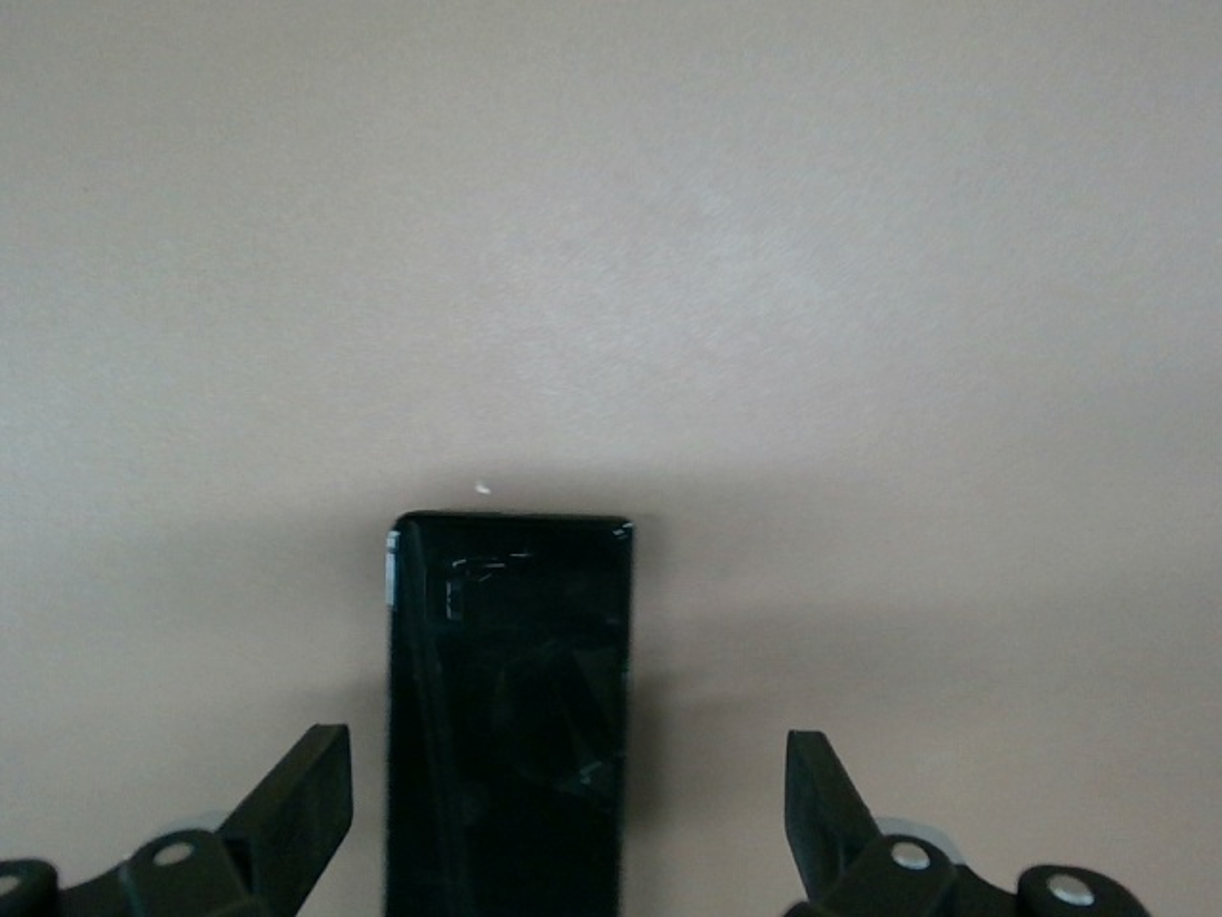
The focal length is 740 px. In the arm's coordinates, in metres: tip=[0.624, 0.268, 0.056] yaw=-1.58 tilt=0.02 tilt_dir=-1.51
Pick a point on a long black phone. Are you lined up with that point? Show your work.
Long black phone: at (510, 717)
Spot straight below the gripper: (577, 664)
Gap right in the image ≈ -0.020 m
Gap up in the image ≈ -0.015 m
Image right, in the arm's axes = (cos(yaw), sin(yaw)) = (cos(-1.58), sin(-1.58)) = (-0.009, -1.000)
Image up, in the arm's axes = (-sin(yaw), cos(yaw)) = (1.000, -0.009)
Move = gap right · image right + gap up · image up = -0.020 · (-0.009, -1.000) + (-0.015) · (1.000, -0.009) = (-0.015, 0.020) m
New position = tip + move = (0.624, 0.268) + (-0.015, 0.020) = (0.609, 0.288) m
Length of the move = √((-0.015)² + 0.020²) = 0.025 m
Lined up (within 0.02 m)? 0.025 ≥ 0.02, so no
